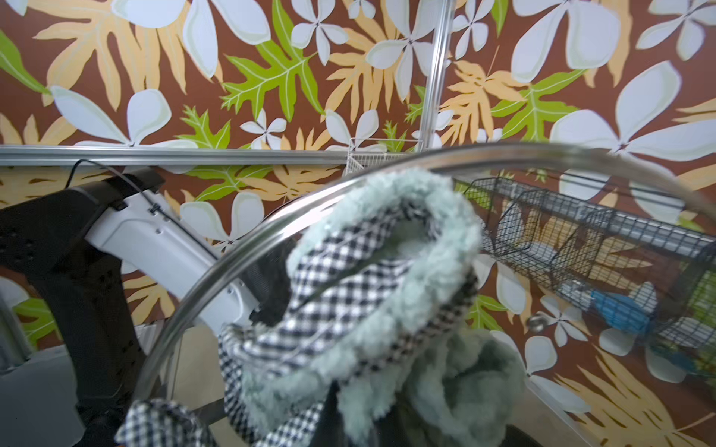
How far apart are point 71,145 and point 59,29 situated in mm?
175

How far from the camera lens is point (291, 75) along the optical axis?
0.59 meters

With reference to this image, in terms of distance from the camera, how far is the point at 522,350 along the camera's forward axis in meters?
0.62

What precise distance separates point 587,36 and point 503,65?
0.16 metres

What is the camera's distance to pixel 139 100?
0.48m

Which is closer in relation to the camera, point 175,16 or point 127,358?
point 127,358

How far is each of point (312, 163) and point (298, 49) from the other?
0.24 m

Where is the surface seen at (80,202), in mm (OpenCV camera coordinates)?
(-246, -16, 223)

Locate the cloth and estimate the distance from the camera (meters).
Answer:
(387, 278), 0.066 meters

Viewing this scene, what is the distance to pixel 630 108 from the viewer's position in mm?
410

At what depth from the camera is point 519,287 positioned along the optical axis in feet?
2.02

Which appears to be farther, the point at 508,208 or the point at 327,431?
the point at 508,208

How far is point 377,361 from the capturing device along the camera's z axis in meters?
0.06

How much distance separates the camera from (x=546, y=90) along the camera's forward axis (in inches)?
20.24

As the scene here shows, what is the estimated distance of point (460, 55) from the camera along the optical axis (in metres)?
0.69

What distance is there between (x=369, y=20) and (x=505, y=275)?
695 millimetres

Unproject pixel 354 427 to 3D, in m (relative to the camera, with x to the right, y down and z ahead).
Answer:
(0.000, 0.046, 0.061)

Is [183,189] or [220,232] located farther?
[220,232]
